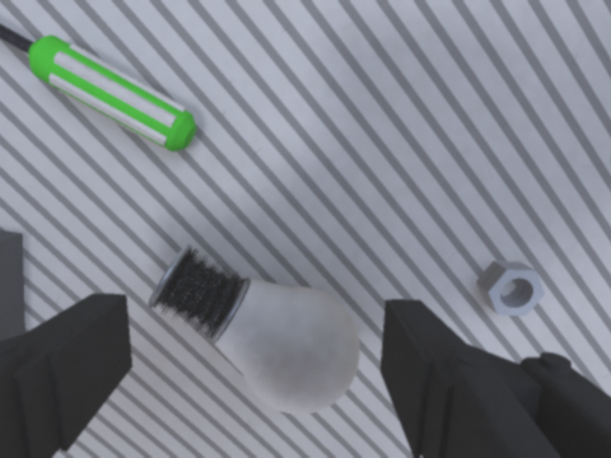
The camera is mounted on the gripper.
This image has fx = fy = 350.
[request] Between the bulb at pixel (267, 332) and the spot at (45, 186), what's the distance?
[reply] 105 mm
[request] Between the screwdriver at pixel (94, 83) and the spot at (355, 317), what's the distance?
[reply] 130 mm
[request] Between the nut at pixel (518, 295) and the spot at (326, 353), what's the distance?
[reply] 89 mm
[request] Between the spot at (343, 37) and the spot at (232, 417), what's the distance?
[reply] 168 mm
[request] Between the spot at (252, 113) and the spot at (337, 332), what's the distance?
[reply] 83 mm
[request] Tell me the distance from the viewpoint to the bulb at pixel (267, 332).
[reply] 111 mm
